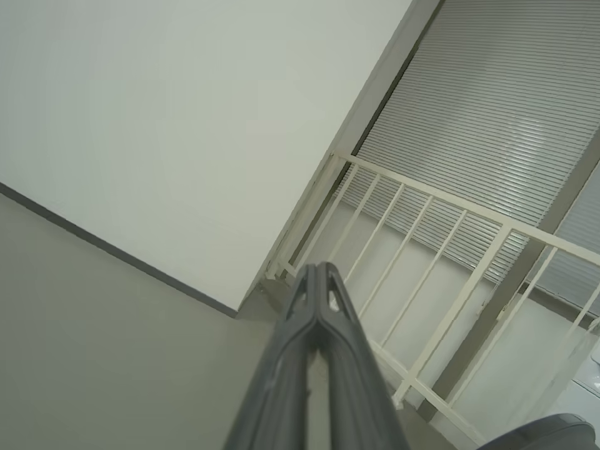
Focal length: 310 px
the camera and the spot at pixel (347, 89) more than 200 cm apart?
No
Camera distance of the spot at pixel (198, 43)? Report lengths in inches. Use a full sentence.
The spot at pixel (198, 43) lies at roughly 41.0 in from the camera.
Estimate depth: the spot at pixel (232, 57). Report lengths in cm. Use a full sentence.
The distance between the lens and the spot at pixel (232, 57) is 105.0 cm.
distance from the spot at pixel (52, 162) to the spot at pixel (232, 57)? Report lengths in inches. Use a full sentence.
The distance separating the spot at pixel (52, 162) and the spot at pixel (232, 57) is roughly 29.2 in.
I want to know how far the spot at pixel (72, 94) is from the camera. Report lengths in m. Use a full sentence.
From where the picture was taken, the spot at pixel (72, 94) is about 1.074 m away.
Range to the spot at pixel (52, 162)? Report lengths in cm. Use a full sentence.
In this image, the depth of the spot at pixel (52, 162) is roughly 112.7 cm.
